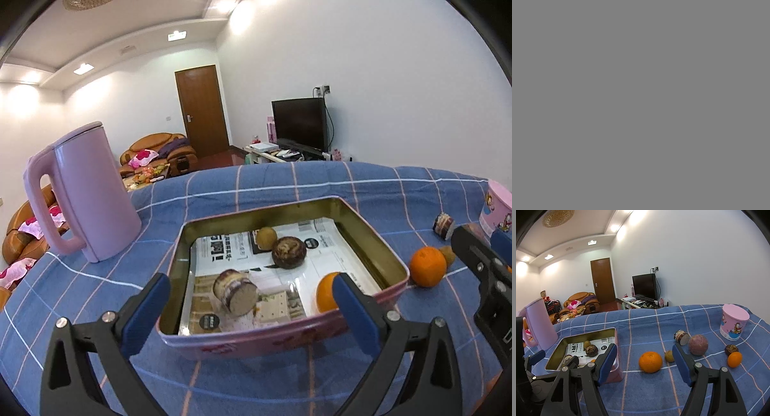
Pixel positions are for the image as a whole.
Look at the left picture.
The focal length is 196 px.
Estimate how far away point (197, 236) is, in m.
0.244
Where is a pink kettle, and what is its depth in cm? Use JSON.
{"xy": [87, 195], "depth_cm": 21.6}
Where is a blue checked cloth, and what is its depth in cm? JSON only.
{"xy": [288, 182], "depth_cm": 28.9}
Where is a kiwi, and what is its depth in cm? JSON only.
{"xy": [266, 237], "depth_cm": 22.3}
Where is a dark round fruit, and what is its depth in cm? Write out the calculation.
Location: (289, 252)
Endpoints: (271, 252), (306, 252)
Span in pixels = 306 - 271 = 35 px
True span ≈ 3.8 cm
Depth = focal length · true span / span in pixels = 196 · 3.8 / 35 = 21.3 cm
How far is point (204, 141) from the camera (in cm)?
392.2
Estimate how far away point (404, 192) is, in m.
0.239
